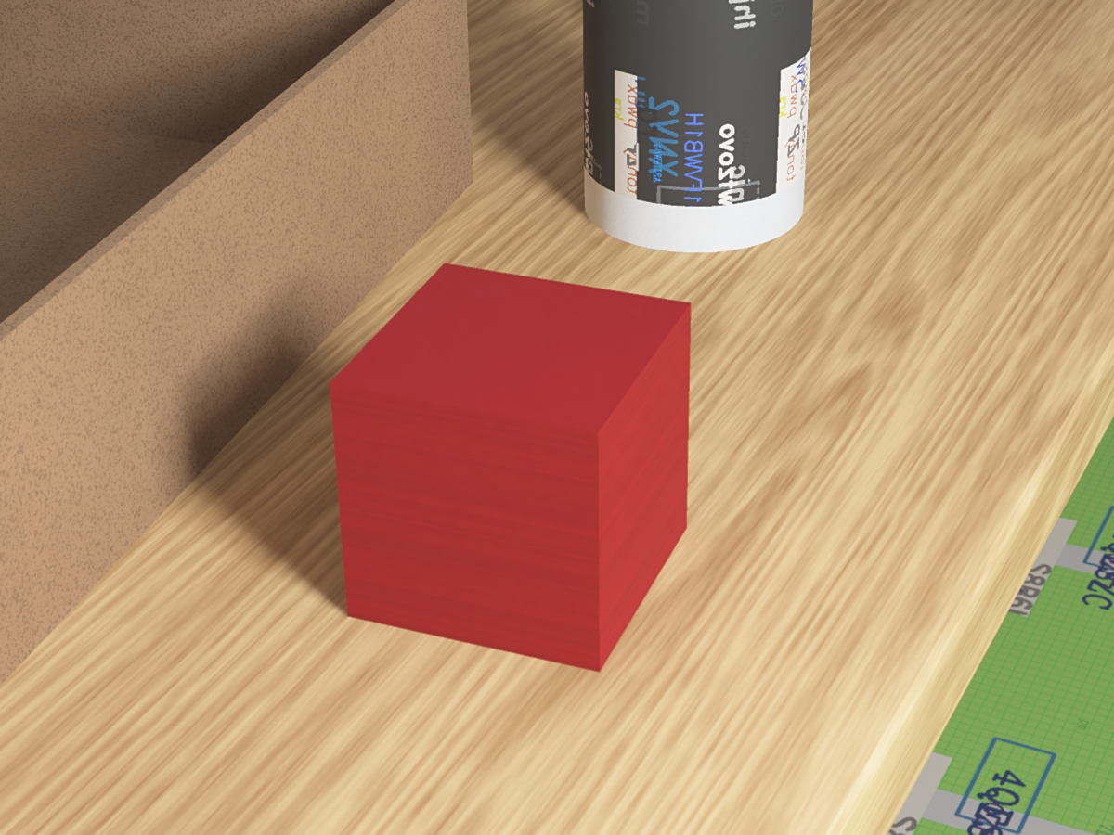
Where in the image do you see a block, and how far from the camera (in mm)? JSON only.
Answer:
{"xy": [513, 462], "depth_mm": 455}

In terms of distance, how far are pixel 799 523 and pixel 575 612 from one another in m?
0.079

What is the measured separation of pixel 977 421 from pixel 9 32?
35.8 cm

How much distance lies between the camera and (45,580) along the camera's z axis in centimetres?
48.4

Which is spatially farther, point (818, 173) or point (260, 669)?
point (818, 173)

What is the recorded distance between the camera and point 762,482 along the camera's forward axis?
0.540 m

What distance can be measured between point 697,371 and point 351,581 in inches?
5.54

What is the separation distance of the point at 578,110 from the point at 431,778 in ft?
1.166

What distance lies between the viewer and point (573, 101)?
757 mm

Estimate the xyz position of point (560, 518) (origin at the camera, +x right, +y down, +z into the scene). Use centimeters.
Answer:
(0.1, 2.1, 45.8)

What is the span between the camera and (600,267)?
0.645 metres

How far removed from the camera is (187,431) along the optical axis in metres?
0.538

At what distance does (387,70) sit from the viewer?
62.0cm

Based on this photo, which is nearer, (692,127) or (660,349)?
(660,349)

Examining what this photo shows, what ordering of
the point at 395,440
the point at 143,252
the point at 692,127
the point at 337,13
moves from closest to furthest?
the point at 395,440
the point at 143,252
the point at 692,127
the point at 337,13

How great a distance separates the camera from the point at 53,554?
48.6 centimetres

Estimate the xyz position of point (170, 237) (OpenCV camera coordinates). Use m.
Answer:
(-0.091, -0.042, 0.514)

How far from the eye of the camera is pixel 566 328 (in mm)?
482
